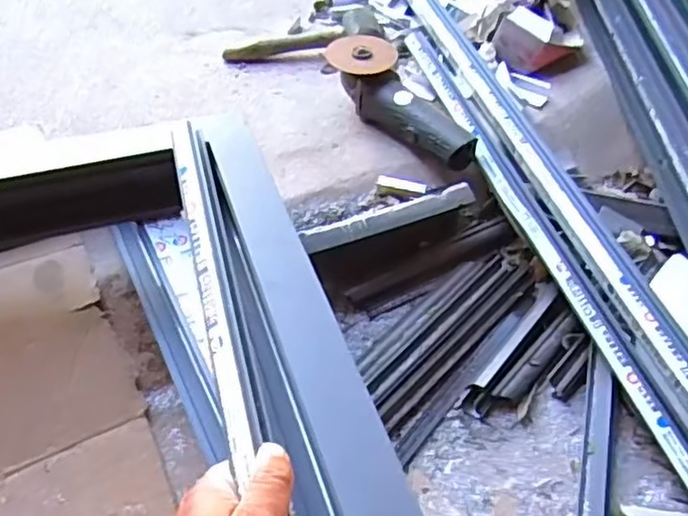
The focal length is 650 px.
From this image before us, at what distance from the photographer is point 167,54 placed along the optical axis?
110.3cm

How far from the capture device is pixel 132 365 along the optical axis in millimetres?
731

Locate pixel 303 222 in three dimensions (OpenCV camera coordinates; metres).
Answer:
(-0.052, -0.046, 0.844)

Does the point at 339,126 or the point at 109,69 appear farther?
the point at 109,69

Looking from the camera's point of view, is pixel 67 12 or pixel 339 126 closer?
pixel 339 126

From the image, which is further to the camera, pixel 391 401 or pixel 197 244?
pixel 391 401

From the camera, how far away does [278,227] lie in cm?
60.1

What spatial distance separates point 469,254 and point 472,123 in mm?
202

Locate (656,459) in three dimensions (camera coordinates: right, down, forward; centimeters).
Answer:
(34.7, 22.4, 72.4)

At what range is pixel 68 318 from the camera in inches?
28.66

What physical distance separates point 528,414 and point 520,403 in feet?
0.05

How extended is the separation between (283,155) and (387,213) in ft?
0.67

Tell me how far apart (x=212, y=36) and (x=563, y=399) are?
82.5 centimetres

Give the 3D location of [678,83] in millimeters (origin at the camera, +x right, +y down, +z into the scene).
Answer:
(453, -236, 882)

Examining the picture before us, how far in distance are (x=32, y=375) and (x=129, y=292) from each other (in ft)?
0.44

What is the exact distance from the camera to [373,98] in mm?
937

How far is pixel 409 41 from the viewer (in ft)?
3.33

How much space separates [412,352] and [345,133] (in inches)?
13.82

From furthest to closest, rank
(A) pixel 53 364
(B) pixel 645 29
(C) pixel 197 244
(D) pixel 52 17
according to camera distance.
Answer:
(D) pixel 52 17, (B) pixel 645 29, (A) pixel 53 364, (C) pixel 197 244

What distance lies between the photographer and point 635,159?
1.00 m

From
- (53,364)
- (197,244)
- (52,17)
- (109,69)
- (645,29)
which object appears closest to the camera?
(197,244)

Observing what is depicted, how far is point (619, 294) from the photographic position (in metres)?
0.74

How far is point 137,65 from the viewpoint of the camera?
108.2 cm
